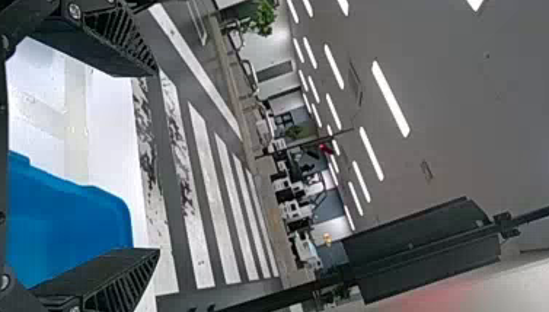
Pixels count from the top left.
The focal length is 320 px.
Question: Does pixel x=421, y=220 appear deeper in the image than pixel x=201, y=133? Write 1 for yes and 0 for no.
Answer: 0

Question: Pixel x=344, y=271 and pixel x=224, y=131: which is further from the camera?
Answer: pixel x=224, y=131

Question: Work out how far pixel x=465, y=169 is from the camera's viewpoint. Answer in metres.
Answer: about 3.32 meters

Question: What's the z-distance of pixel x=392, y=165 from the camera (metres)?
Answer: about 5.71 meters

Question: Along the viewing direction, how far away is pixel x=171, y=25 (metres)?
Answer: about 4.42 meters

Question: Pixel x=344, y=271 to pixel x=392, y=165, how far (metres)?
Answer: about 4.56 meters

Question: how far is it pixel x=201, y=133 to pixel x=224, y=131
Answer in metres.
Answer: about 1.58 meters

